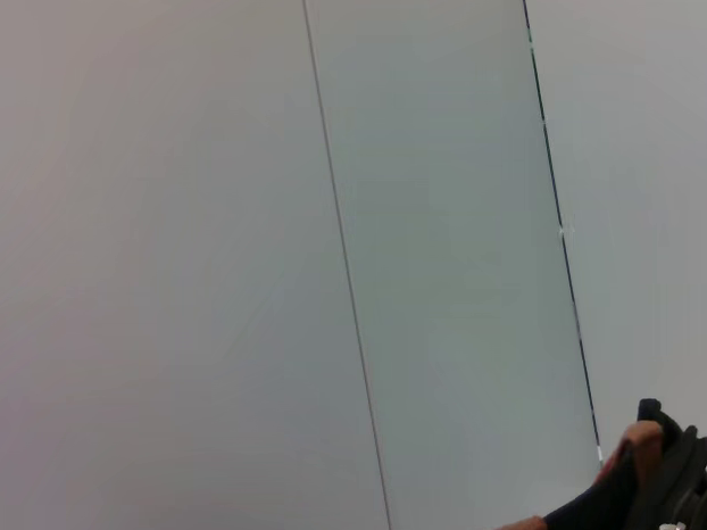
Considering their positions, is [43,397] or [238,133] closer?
[43,397]

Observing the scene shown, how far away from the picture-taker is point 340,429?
49.5 centimetres

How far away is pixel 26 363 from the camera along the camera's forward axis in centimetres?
34.0

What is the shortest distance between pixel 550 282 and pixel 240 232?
1.474 feet

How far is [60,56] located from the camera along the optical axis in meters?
0.361

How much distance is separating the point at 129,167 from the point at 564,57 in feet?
1.838

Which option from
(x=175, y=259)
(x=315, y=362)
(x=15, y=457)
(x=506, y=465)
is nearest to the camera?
(x=15, y=457)

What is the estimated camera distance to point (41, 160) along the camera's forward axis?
351 mm

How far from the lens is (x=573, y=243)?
0.800 meters

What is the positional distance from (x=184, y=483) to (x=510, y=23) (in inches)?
23.30

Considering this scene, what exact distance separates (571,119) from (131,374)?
58.8 centimetres

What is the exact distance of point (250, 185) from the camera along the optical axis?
440 millimetres

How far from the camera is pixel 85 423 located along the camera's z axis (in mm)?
359

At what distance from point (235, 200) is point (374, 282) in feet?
0.464

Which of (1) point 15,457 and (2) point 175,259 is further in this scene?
(2) point 175,259

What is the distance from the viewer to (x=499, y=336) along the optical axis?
67.1 centimetres

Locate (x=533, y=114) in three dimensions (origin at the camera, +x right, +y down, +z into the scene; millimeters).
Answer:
(201, -169, 782)

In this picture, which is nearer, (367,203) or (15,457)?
(15,457)

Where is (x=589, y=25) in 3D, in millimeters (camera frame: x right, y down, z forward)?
(253, -257, 754)

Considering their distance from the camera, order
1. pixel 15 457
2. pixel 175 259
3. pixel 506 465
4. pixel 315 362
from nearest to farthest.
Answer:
pixel 15 457, pixel 175 259, pixel 315 362, pixel 506 465

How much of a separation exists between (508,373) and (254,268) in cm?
33.9

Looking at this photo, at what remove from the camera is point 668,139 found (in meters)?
0.727

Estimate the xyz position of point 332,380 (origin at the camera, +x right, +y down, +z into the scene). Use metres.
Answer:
(-0.015, 0.082, 0.492)
